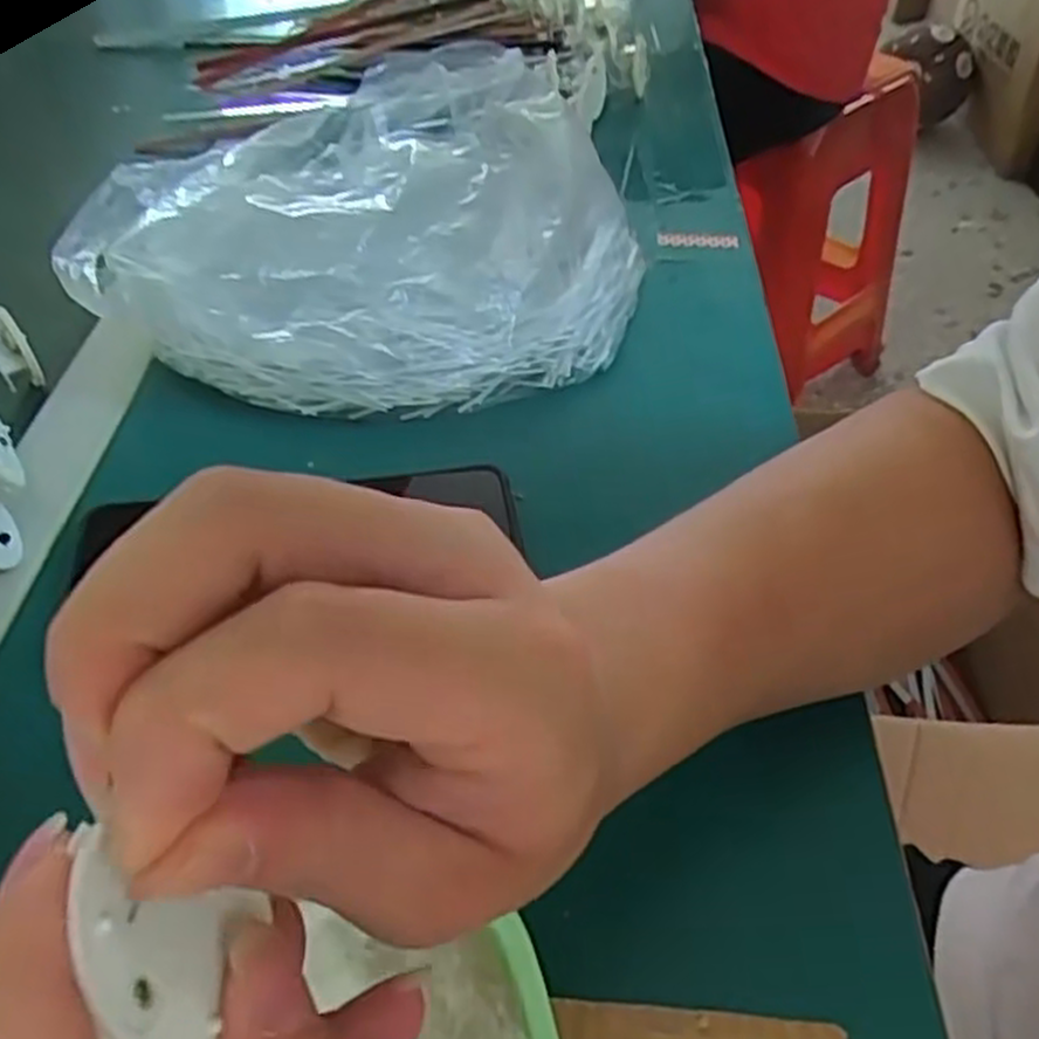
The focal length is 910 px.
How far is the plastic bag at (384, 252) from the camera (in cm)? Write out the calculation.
Edge pixels: (73, 300), (592, 115)
Actual span ~ 28.2 cm
Span in the image = sqrt((592 - 73)**2 + (300 - 115)**2) = 551 px
Distance = focal length * actual span / span in the image = 910 * 28.2 / 551 = 46.6 cm
